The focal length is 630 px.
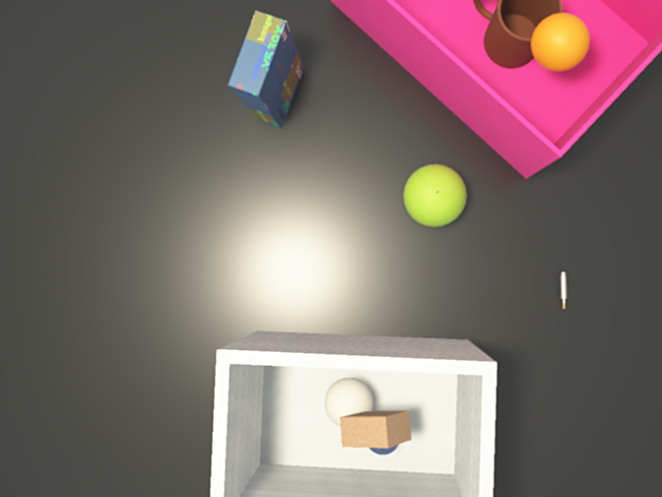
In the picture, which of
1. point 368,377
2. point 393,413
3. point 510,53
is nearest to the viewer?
point 393,413

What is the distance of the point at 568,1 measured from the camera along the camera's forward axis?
2.917ft

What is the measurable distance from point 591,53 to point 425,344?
473 millimetres

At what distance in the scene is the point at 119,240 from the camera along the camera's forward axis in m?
0.930

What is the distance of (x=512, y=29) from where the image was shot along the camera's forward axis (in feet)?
2.920

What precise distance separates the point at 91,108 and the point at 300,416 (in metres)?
0.543

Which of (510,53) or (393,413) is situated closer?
(393,413)

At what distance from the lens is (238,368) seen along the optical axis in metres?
0.740

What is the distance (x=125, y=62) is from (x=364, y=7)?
36.6 centimetres

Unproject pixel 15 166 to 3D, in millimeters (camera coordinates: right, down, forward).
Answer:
(-466, -121, 946)

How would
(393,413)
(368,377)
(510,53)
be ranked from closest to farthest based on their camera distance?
1. (393,413)
2. (510,53)
3. (368,377)

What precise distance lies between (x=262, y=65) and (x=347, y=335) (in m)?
0.379

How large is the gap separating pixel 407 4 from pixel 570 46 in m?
0.275

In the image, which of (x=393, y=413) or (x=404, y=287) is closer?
(x=393, y=413)

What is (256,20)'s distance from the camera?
2.452 feet

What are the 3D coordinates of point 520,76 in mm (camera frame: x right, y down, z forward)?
(268, -243, 891)

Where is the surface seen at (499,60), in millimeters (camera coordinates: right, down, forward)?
(235, -260, 874)

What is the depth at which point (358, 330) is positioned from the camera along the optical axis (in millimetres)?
899

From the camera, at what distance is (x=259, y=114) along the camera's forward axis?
2.845 feet

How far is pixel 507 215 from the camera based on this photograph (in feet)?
2.914

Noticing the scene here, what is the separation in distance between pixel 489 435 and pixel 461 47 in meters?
0.537

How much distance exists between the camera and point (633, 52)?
880mm
